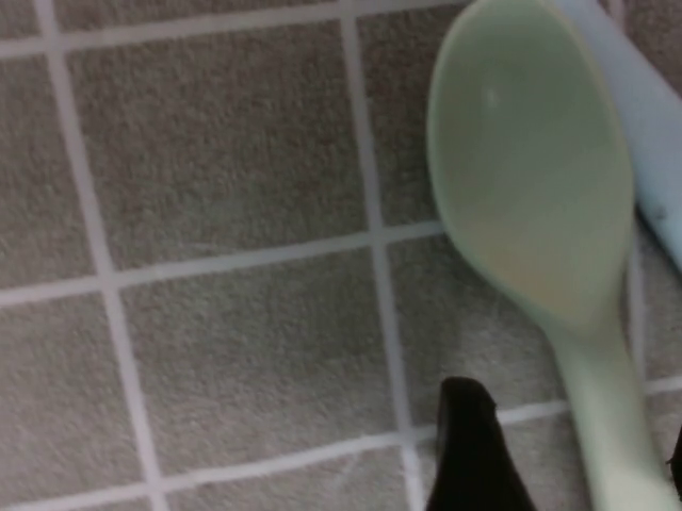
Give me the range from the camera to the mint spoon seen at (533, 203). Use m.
0.125 m, roughly.
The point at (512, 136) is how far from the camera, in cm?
The depth is 12.4 cm.
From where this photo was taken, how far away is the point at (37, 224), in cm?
Roughly 11.9 cm from the viewpoint.
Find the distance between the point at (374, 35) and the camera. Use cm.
Its depth is about 12.3 cm.
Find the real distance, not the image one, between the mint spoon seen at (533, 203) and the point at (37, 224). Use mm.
That's roughly 93 mm.
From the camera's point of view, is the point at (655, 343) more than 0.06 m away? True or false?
True.
